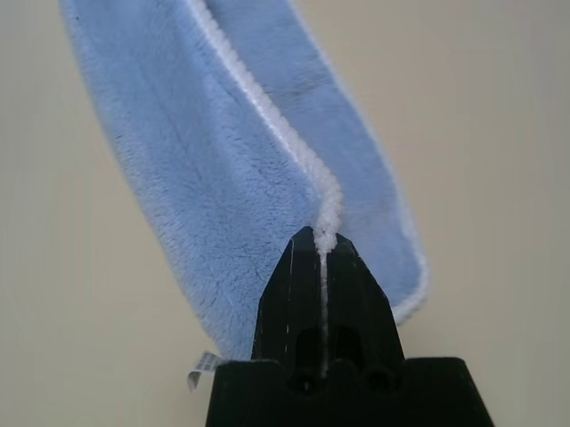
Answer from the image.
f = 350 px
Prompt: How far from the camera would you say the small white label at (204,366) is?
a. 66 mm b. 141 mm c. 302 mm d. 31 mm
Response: b

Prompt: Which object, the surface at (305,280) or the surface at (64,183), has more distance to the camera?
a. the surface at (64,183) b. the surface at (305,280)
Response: a

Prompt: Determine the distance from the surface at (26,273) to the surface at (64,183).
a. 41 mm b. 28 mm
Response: a

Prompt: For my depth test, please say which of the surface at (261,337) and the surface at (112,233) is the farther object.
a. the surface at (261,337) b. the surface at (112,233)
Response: b

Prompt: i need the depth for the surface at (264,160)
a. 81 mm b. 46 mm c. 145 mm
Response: c

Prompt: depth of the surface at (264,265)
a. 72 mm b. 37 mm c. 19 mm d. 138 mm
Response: d

